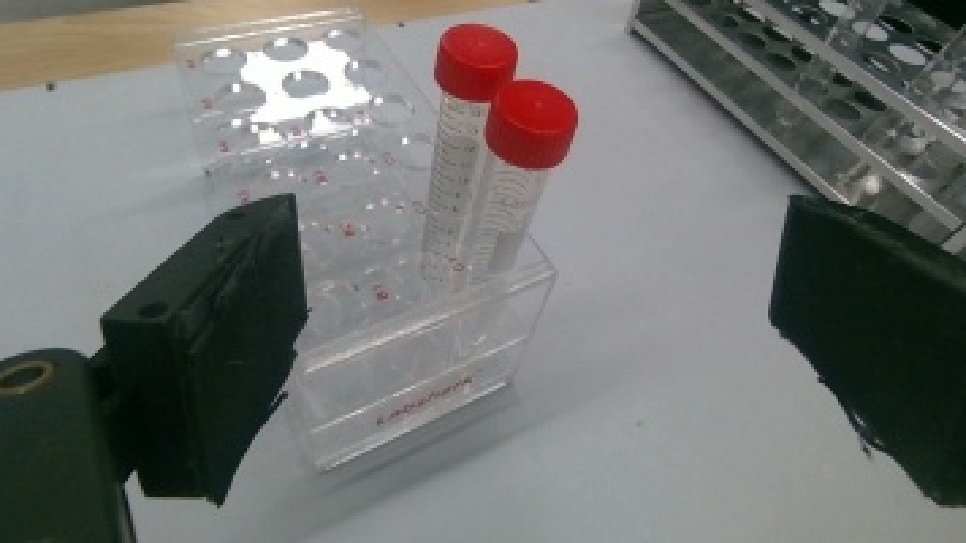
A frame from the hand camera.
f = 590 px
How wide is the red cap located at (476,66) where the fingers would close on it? To grasp the red cap located at (476,66), the gripper must open about 2.0 centimetres.
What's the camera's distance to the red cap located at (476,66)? The estimated depth of the red cap located at (476,66) from the camera is 14.7 centimetres.
